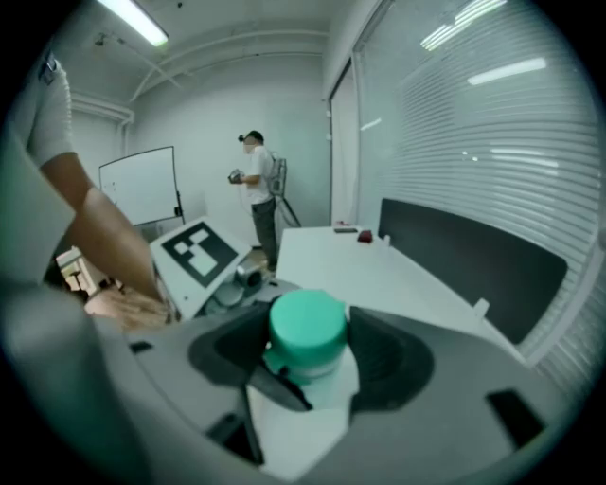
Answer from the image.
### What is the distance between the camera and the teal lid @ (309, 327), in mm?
82 millimetres

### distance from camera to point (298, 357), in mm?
73 millimetres

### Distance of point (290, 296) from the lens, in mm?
101 millimetres

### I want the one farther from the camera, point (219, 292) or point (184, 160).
Point (184, 160)

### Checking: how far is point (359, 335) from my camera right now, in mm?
76 millimetres

